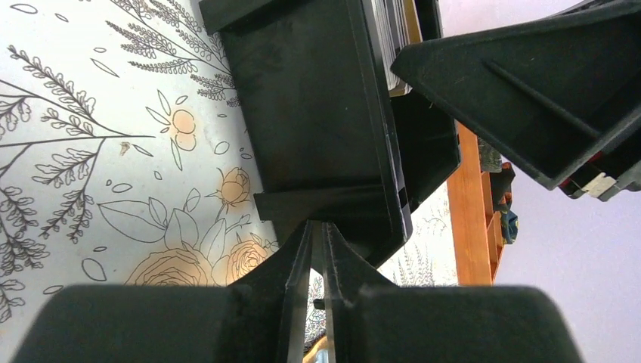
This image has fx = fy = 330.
Estimate depth: the point at 573,308. Use inches. Just the number.
25.3
How far does the camera sit from the point at 543,159 in inches? Just the number.
5.2
Find the difference in distance from the camera, the point at 280,40 versus the point at 44,247. Use inches. Just the number.
1.5
Find the depth of the point at 413,153. Use inches. Just the number.
8.8
Tell me the depth offset from the point at 103,134 to the point at 233,26. Use inches. Just the number.
1.3
Can you estimate how far the point at 280,40 is from the point at 413,153 in inches? Just the number.
5.0
Give me the direct distance from the point at 573,308 to the point at 233,26. Use inches. Just the number.
31.6
